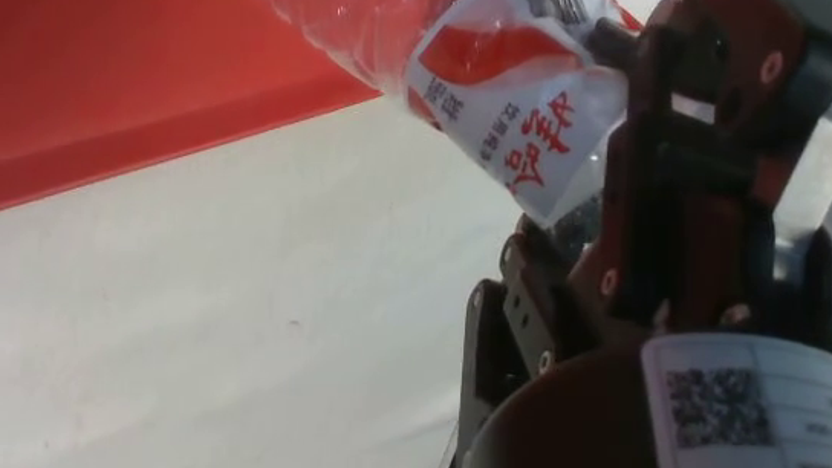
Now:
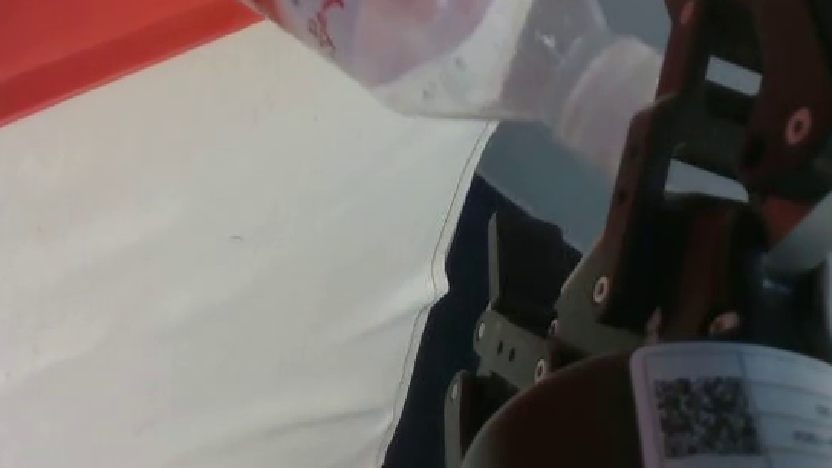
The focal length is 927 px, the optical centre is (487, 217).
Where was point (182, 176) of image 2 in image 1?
[252, 254]
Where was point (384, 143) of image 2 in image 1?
[450, 239]
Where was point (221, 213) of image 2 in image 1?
[283, 296]
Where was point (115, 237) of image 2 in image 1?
[177, 312]
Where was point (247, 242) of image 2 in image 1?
[303, 329]
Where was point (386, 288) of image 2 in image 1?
[430, 390]
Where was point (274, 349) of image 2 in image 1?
[312, 444]
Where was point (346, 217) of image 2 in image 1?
[402, 312]
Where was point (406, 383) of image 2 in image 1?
out of view
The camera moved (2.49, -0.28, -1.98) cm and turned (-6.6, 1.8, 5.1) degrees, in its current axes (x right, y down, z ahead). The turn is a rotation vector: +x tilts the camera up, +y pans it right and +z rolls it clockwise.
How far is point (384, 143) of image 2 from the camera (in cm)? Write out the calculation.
Same point in image 1: (450, 239)
Lens distortion: small
Corrected for the turn = (450, 239) rotated by (6.6, -1.8, -5.1) degrees = (418, 137)
Shift in x = 418 - 384 = 34 px
Pixels from centre = 418 - 487 = -69 px
Depth = (focal length * move right - pixels from centre * move ahead) / shift = (927 * 2.49 - (-69) * (-1.98)) / 34 = (2308.23 - 136.62) / 34 = 2171.61 / 34 = 63.9 cm
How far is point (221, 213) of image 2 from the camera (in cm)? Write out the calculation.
Same point in image 1: (283, 296)
Lens distortion: small
Corrected for the turn = (283, 296) rotated by (6.6, -1.8, -5.1) degrees = (256, 209)
Shift in x = 256 - 221 = 35 px
Pixels from centre = 256 - 487 = -231 px
Depth = (focal length * move right - pixels from centre * move ahead) / shift = (927 * 2.49 - (-231) * (-1.98)) / 35 = (2308.23 - 457.38) / 35 = 1850.85 / 35 = 52.9 cm
